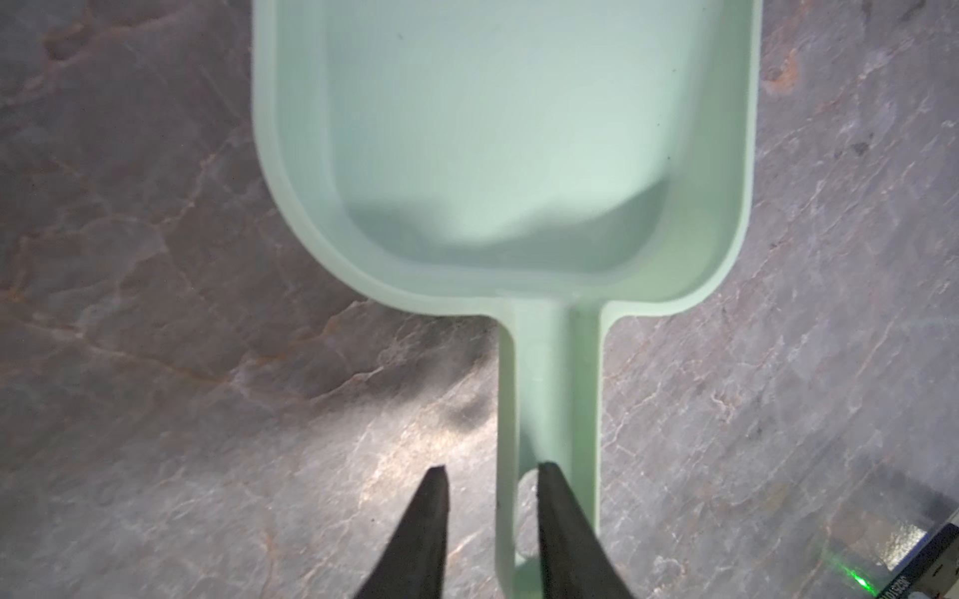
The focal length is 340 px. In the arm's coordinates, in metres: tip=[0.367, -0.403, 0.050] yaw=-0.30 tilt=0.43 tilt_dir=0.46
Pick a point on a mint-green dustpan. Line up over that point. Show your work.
Mint-green dustpan: at (498, 130)
Where the gripper would land: (482, 490)
Offset right in the image ≈ 0.014 m
Offset up in the image ≈ 0.096 m
Image right, in the arm's axes = (cos(yaw), sin(yaw)) = (cos(-0.30), sin(-0.30)) = (0.955, -0.296)
Image up, in the arm's axes = (-sin(yaw), cos(yaw)) = (0.296, 0.955)
Move = offset right · image right + offset up · image up = 0.014 · (0.955, -0.296) + 0.096 · (0.296, 0.955) = (0.042, 0.088) m
New position = tip + move = (0.367, -0.403) + (0.042, 0.088) = (0.409, -0.315) m
Length of the move = √(0.042² + 0.088²) = 0.098 m
Lined up to begin with (within 0.02 m)? 0.098 ≥ 0.02, so no
